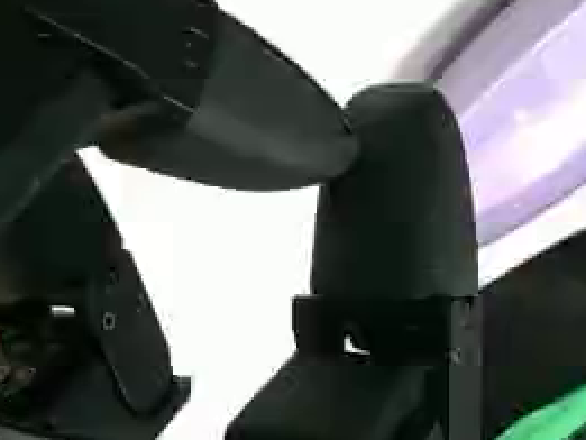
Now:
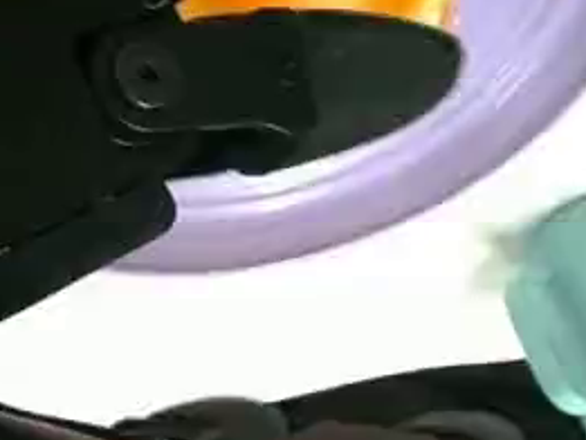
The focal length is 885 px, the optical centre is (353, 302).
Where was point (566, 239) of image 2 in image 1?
out of view
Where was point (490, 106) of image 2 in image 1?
out of view
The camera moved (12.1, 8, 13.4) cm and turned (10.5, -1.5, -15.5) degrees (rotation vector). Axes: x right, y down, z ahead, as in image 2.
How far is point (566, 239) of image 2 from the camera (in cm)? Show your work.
In image 1: out of view, so can't triangulate
Depth ≈ 38.7 cm
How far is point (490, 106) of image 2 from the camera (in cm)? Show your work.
In image 1: out of view, so can't triangulate
Depth ≈ 28.4 cm
